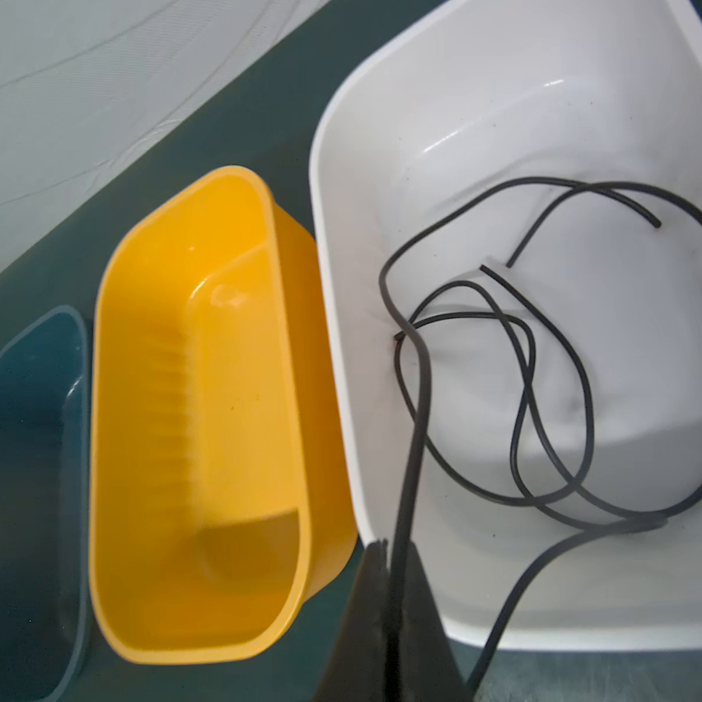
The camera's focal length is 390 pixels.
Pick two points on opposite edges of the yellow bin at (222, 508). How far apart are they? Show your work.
Physical size ≈ 24.8 cm
Opposite edges: (171, 199), (237, 659)
Apparent size = √((237 - 171)² + (659 - 199)²) = 465 px
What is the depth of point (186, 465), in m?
0.29
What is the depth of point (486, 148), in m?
0.23
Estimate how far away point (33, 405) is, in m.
0.36
